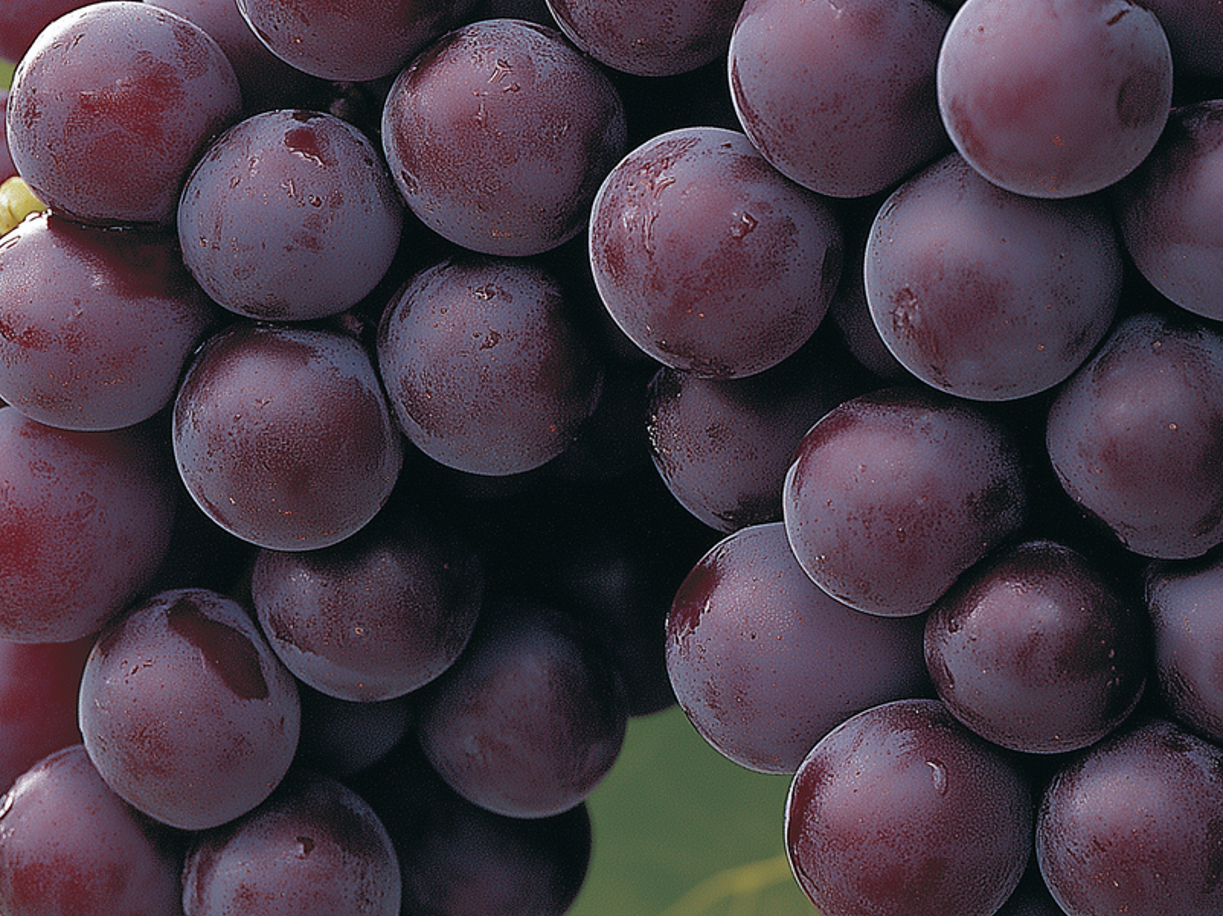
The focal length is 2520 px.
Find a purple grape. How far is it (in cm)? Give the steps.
Pixel: (988, 282)
Edge pixels: (866, 250), (1113, 316)
Size in the image = √((1113 − 866)² + (316 − 250)²) = 256 px
Physical size ≈ 2.1 cm
Distance = focal length × physical size / size in the image = 2520 × 2.1 / 256 = 20.7 cm
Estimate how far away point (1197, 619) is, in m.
0.209
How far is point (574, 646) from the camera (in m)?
0.246
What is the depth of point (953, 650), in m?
0.210
